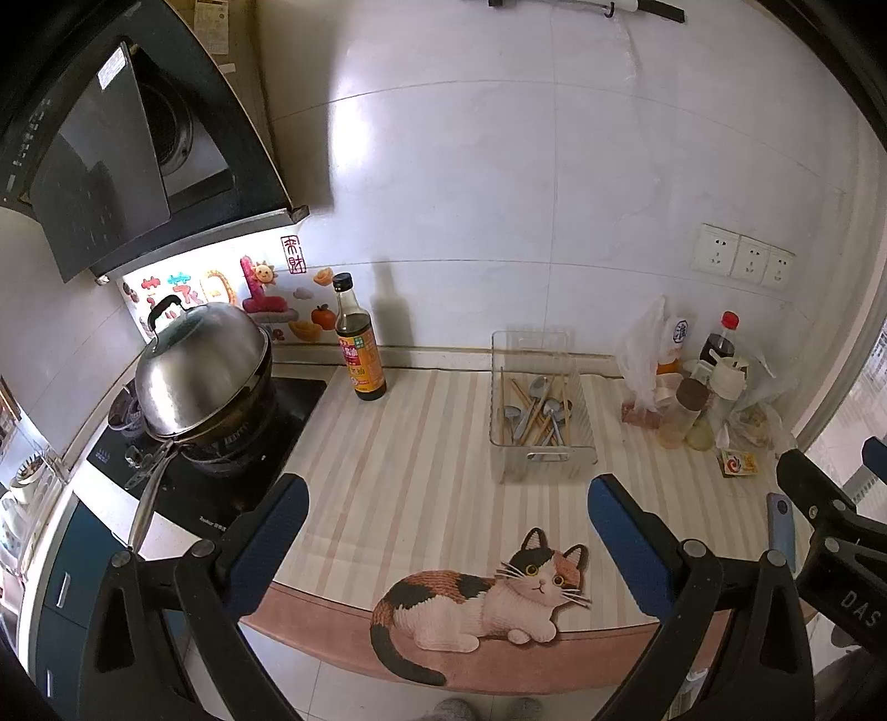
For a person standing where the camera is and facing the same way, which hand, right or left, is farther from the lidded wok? right
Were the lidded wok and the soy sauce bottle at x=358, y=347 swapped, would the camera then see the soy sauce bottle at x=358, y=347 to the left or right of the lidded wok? left
